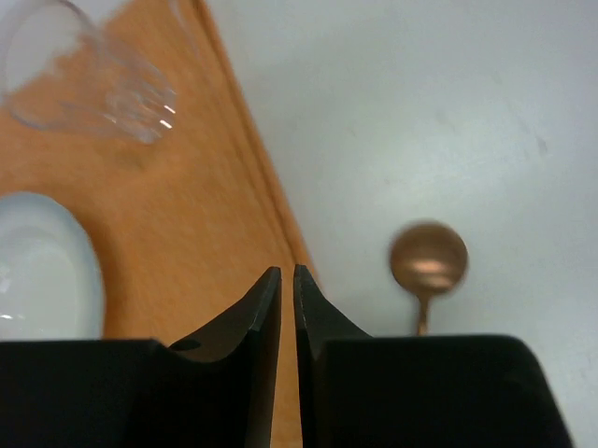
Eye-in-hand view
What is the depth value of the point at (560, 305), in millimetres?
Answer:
220
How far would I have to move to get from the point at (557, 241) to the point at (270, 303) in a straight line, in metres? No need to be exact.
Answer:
0.20
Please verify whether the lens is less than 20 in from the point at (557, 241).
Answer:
Yes
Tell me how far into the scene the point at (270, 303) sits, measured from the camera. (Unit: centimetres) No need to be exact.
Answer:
10
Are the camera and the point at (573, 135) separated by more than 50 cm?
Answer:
No
